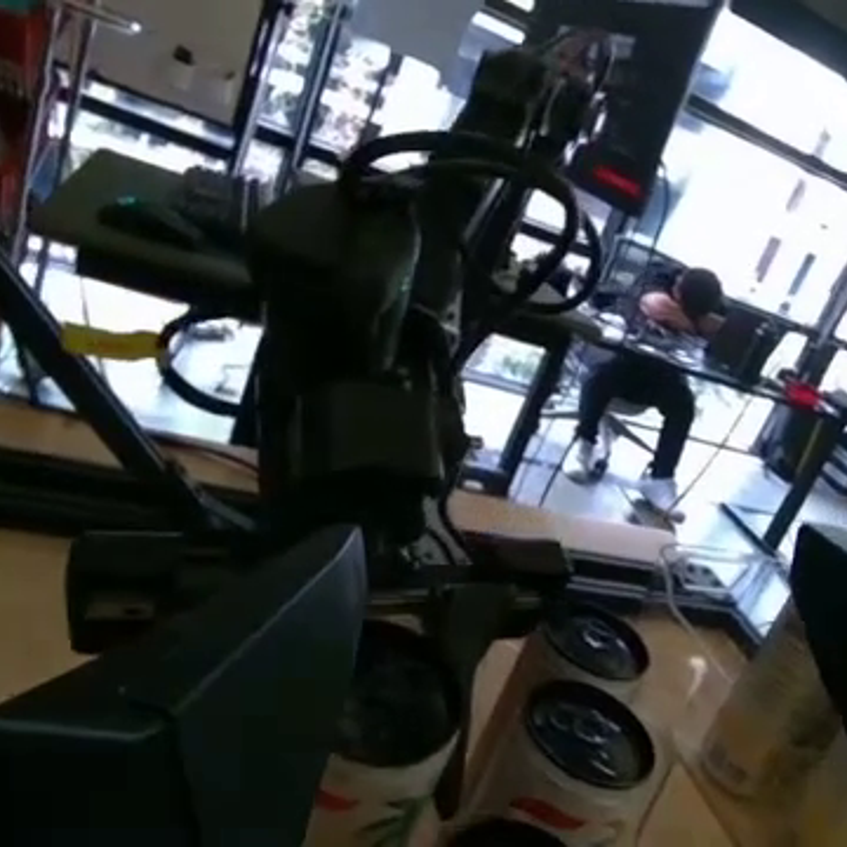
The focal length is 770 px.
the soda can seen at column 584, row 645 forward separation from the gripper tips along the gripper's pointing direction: 7.3 inches
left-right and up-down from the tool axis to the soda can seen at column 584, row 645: right 0.7 inches / down 6.1 inches
